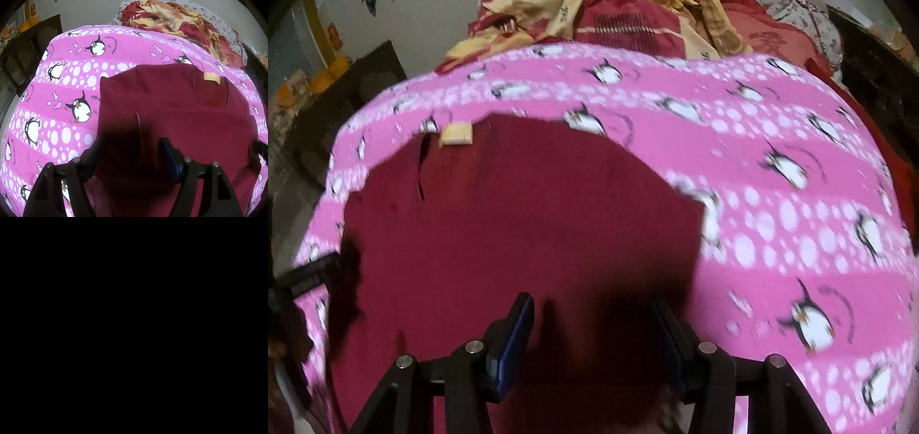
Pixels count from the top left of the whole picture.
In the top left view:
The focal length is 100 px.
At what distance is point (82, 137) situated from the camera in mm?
138

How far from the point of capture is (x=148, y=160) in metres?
0.109

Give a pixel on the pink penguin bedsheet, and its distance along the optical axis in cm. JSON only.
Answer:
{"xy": [67, 86], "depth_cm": 16.9}

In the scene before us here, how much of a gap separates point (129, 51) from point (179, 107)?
139 mm

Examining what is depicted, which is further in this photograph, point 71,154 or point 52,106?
point 52,106

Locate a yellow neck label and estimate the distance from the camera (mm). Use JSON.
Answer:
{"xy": [211, 77], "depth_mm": 157}

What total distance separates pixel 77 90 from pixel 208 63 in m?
0.329

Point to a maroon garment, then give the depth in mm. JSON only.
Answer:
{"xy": [176, 107], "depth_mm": 148}

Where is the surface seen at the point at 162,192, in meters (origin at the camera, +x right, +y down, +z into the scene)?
(0.037, 0.098, 0.093)

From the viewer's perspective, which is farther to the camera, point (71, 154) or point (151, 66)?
point (151, 66)

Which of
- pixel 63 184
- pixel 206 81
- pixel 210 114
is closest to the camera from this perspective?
pixel 63 184

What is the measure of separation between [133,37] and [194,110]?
0.615 ft

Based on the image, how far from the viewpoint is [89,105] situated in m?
0.162

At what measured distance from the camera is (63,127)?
0.138 m

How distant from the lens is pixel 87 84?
17.6 centimetres

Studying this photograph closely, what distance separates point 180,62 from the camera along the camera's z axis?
17.6cm

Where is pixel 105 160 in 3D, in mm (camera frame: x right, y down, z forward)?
(-32, 60, 113)

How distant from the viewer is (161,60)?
0.579 feet

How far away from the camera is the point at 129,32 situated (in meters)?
0.182

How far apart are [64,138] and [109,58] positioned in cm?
16.5
